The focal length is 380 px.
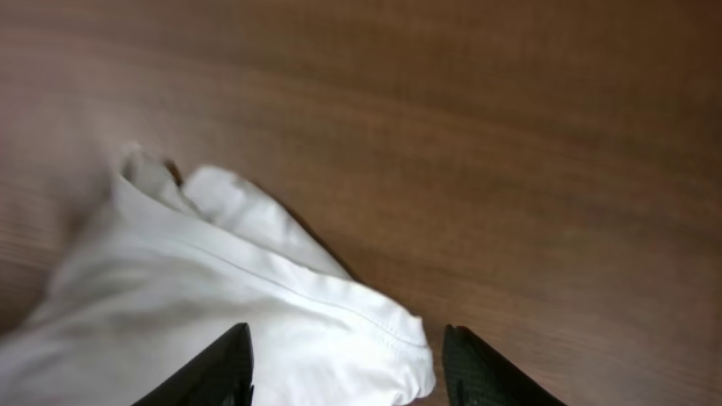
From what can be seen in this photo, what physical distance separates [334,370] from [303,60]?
0.632ft

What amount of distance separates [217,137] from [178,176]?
0.112 ft

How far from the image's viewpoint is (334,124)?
0.783 ft

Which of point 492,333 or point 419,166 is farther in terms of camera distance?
point 419,166

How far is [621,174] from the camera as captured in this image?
233 mm

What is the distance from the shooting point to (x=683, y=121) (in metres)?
0.241

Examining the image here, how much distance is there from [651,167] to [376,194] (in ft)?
0.565

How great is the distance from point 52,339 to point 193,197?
4.31 inches

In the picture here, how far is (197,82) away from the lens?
0.245 metres

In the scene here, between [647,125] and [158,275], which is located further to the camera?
[647,125]

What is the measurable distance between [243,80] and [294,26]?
0.052m

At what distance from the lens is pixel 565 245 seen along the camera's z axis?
0.732 feet

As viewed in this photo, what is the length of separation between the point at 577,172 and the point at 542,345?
0.106 m

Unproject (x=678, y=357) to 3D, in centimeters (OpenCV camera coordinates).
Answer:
(17.7, 8.6, 21.0)

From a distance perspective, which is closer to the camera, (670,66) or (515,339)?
(515,339)

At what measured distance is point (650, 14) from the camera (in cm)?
25.8

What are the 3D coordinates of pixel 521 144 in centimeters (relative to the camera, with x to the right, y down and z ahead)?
(10.1, -3.7, 23.7)

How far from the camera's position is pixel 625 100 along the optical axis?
24.4 centimetres

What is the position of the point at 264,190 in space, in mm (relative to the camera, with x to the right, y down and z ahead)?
(-59, -7, 229)

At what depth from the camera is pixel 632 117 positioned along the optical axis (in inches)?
9.51

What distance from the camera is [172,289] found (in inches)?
8.47
